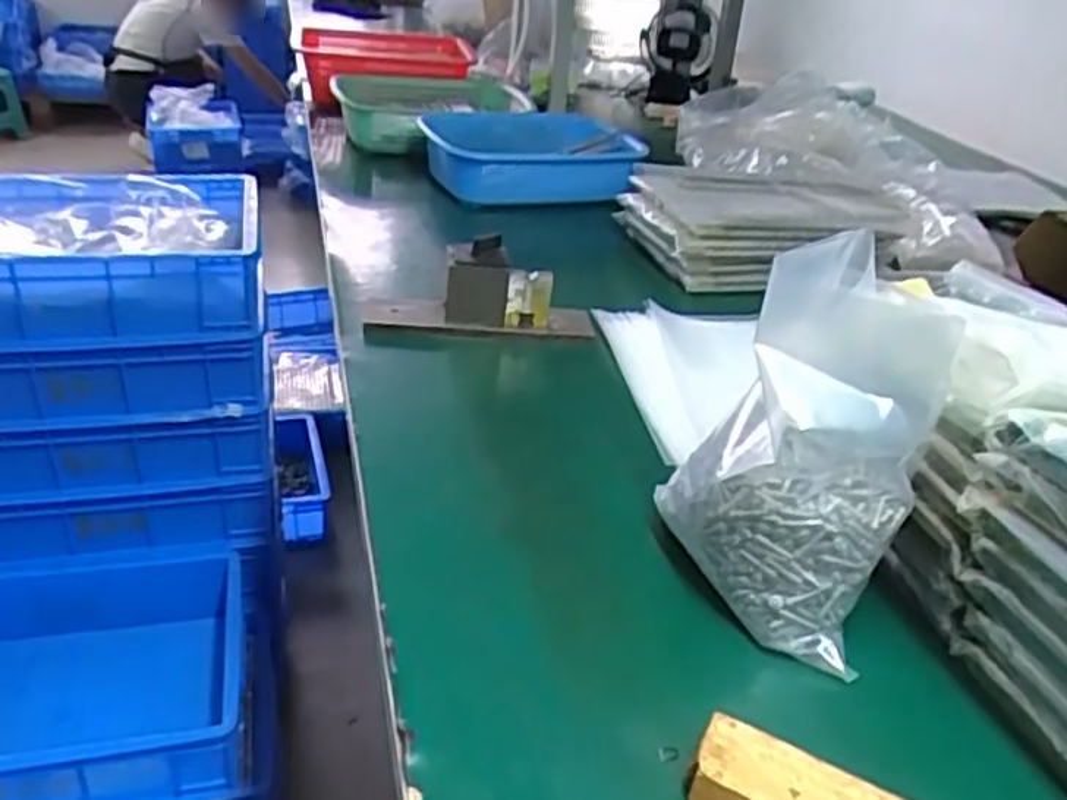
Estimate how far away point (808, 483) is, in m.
0.45
